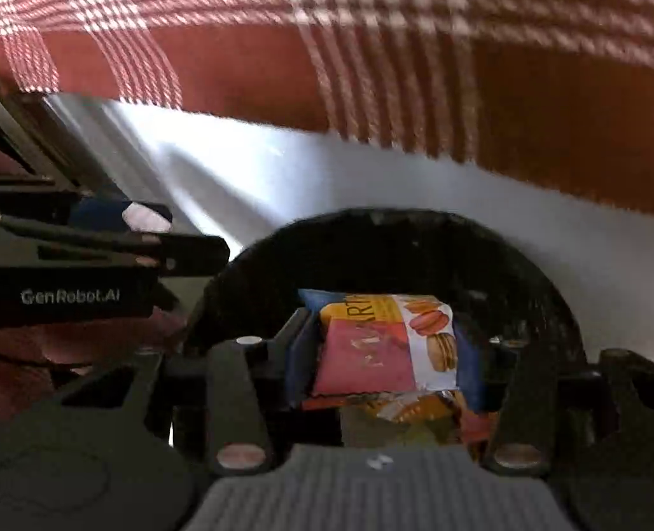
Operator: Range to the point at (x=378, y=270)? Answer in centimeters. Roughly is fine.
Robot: 41 cm
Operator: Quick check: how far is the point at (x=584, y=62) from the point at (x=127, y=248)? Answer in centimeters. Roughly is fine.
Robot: 17 cm
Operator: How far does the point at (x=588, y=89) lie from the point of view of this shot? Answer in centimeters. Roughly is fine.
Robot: 13 cm
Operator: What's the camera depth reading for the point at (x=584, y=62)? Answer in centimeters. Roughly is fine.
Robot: 13 cm
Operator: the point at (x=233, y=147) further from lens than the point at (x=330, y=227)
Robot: yes
